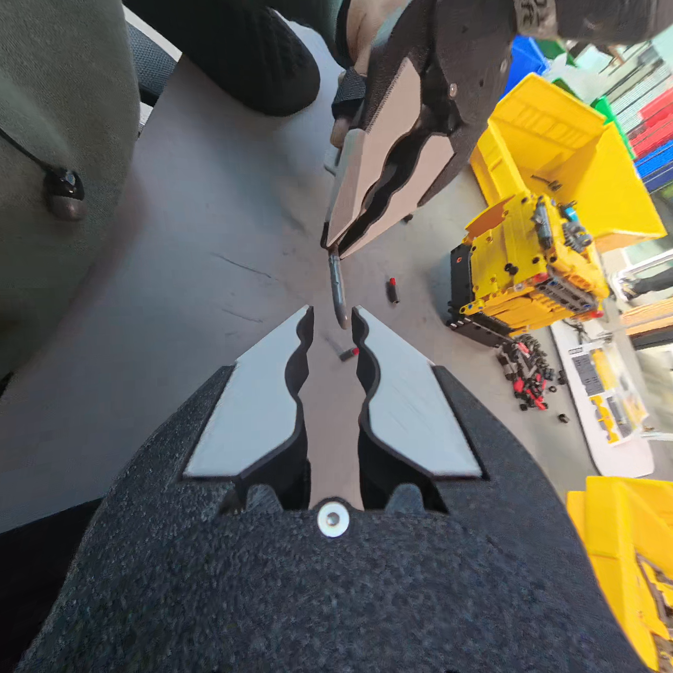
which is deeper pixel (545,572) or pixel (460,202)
Pixel (460,202)
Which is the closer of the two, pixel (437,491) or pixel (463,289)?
Pixel (437,491)
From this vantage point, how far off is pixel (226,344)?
17.8cm
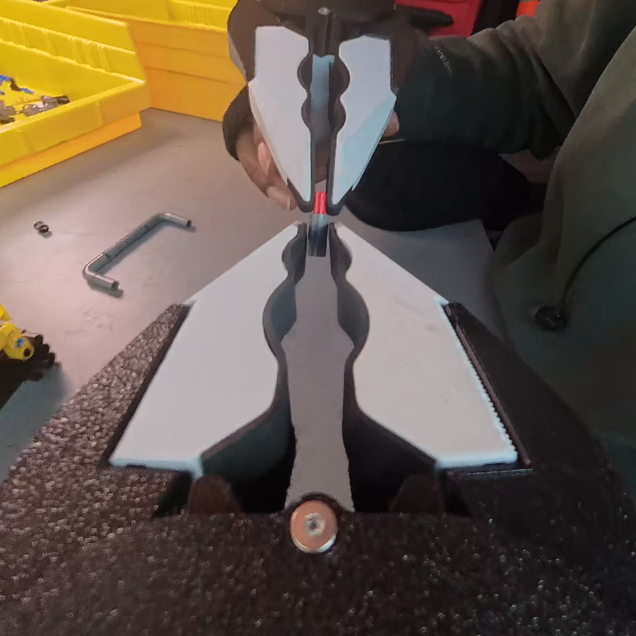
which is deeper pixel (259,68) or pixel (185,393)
Pixel (259,68)
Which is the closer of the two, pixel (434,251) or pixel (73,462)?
Pixel (73,462)
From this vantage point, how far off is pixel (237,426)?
7.2cm
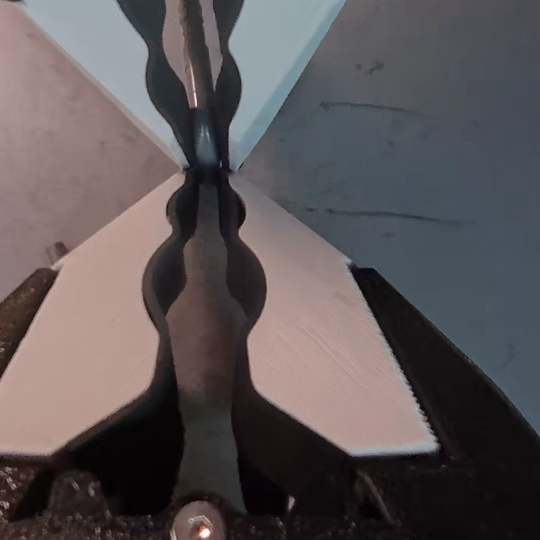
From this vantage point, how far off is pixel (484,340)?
15.5cm
